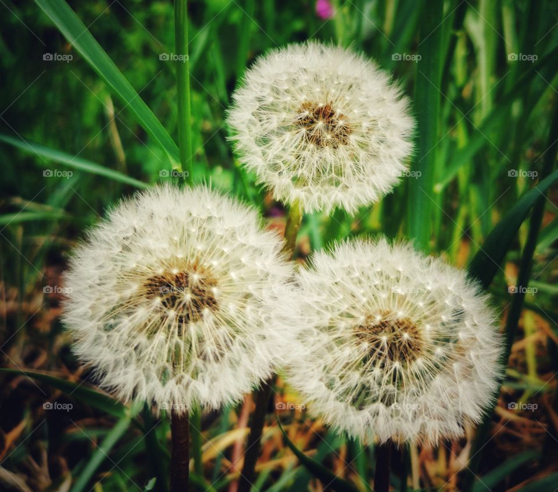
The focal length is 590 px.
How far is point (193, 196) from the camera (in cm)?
12.4
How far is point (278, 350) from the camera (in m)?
0.114
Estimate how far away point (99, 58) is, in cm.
12.1
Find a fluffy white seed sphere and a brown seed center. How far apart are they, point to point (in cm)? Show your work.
Fluffy white seed sphere: at (178, 298), depth ≈ 11.5 cm
Brown seed center: at (185, 292), depth ≈ 11.4 cm
Offset across the image ≈ 0.2 cm
Depth offset = 11.5 - 11.4 = 0.1 cm
Straight-line distance = √(offset across the image² + depth offset²) = √(0.2² + 0.1²) = 0.2 cm
